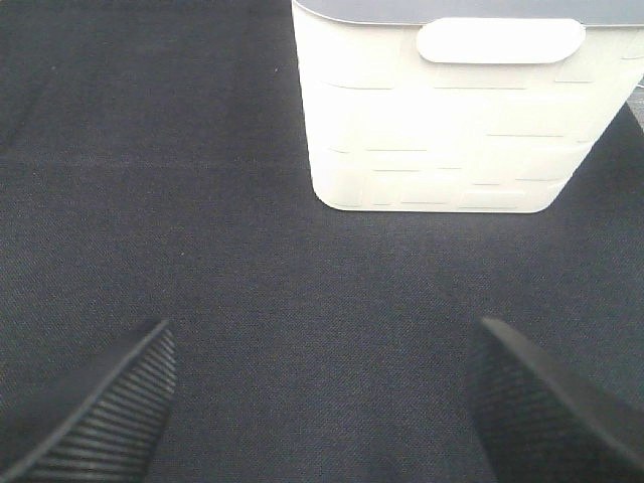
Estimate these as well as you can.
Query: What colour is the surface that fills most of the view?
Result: Black or very dark grey
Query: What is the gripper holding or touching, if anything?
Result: Nothing
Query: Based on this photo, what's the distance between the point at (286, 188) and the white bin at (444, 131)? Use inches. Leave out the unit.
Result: 6
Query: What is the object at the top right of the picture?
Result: It is a white plastic bin with a raised handle or lip on its near side.
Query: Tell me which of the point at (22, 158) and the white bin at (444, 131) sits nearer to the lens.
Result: white bin at (444, 131)
